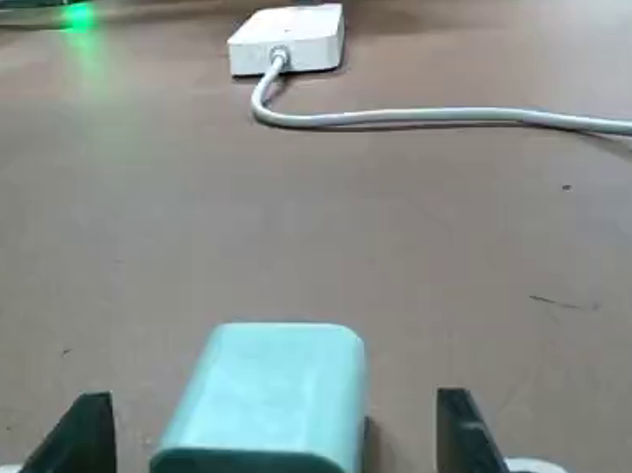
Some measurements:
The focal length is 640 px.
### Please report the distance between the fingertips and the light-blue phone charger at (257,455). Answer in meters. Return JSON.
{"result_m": 0.030}

